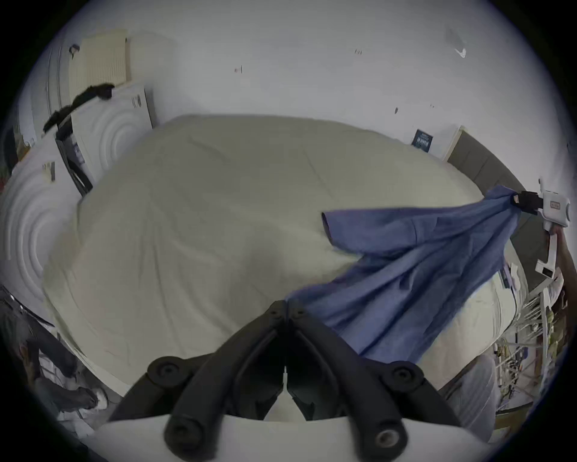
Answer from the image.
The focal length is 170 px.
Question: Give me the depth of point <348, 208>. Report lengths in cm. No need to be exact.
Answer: 34 centimeters.

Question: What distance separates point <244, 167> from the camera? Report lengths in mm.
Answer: 403 millimeters.

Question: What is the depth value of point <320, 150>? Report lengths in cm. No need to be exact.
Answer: 51 centimeters.

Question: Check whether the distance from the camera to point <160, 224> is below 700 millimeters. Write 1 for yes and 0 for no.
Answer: 1

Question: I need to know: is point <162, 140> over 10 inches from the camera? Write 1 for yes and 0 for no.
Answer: 1

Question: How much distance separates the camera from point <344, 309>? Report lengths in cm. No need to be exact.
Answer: 19 centimeters.

